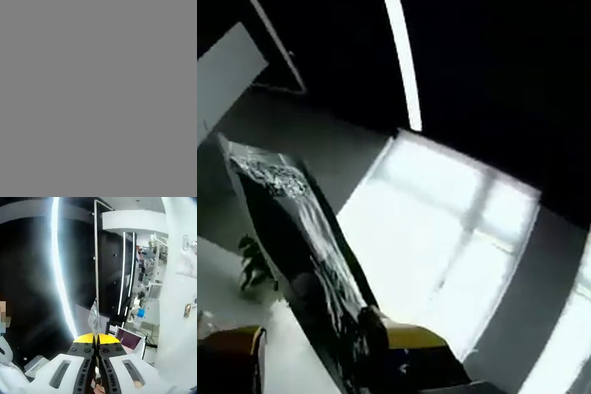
sensor-to-spot at pixel (413, 233) distance: 9 feet
estimated 3D distance, the spot at pixel (298, 68) to the spot at pixel (351, 165): 5 feet
the spot at pixel (402, 221) distance from lens: 9 feet
more distant of the spot at pixel (462, 290) / the spot at pixel (298, 68): the spot at pixel (298, 68)
camera depth of the spot at pixel (510, 249): 8 feet
the spot at pixel (275, 144) observed depth: 11 feet
the spot at pixel (351, 165) camera range: 10 feet
